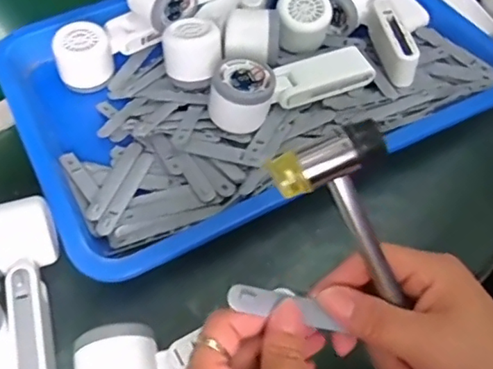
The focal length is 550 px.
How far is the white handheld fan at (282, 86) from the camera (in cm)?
52.9
